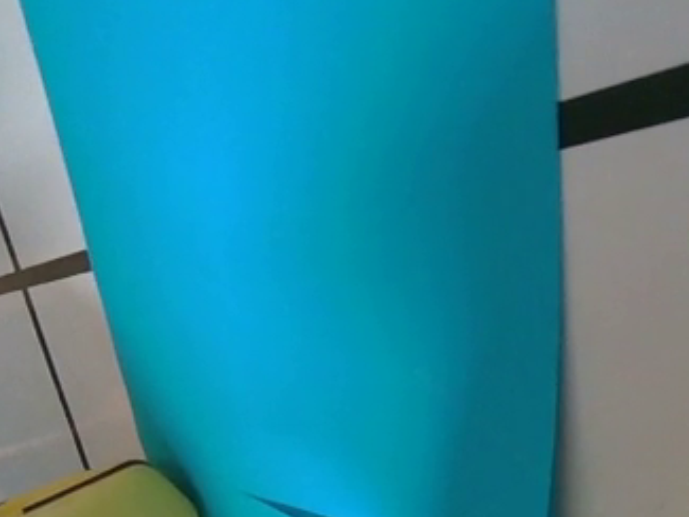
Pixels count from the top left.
nearer of the spot at pixel (x=68, y=30) and the spot at pixel (x=92, y=272)	The spot at pixel (x=68, y=30)
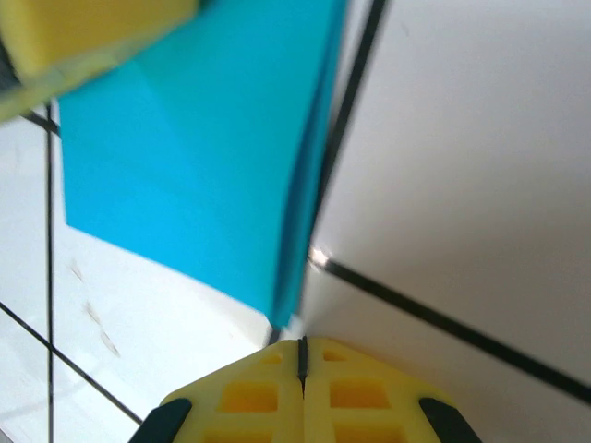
nearer of the spot at pixel (x=497, y=377) and the spot at pixel (x=164, y=118)	The spot at pixel (x=497, y=377)
